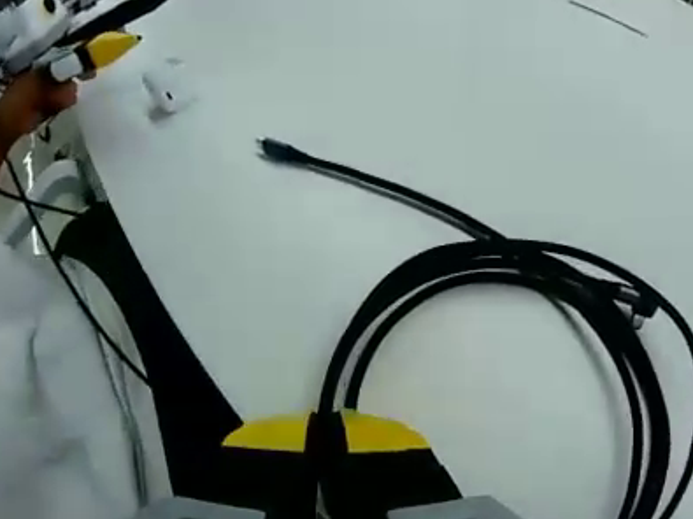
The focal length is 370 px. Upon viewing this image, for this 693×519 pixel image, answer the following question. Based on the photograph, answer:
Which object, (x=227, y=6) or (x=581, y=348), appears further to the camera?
(x=227, y=6)

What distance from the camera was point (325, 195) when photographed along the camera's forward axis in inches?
7.74

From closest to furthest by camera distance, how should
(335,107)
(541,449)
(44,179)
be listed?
(541,449) → (335,107) → (44,179)

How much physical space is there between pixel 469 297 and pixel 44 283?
34.5 cm

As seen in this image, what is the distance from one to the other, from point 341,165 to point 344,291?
77 millimetres

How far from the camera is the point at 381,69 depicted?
0.869ft

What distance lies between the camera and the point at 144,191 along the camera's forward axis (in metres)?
0.222

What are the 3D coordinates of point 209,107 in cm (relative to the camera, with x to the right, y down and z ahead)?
(-11.0, -12.4, 26.8)

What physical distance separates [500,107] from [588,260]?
127 millimetres

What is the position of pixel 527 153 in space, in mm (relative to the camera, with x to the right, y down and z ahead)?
(109, -63, 197)

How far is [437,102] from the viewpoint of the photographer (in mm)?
232

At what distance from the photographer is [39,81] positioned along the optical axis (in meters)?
0.241

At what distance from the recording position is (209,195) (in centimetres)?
20.9

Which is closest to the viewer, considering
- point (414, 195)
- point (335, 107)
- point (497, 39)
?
point (414, 195)

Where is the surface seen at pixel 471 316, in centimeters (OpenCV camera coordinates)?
(5.3, 2.4, 15.0)

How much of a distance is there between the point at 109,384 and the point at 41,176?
0.383 m

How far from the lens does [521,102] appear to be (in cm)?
22.5

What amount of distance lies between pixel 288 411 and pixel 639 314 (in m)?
0.163

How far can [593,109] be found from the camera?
0.216 meters

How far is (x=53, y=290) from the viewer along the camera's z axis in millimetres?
261

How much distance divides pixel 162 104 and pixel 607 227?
0.327 metres

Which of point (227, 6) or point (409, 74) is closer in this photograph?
point (409, 74)

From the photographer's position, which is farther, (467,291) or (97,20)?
(97,20)
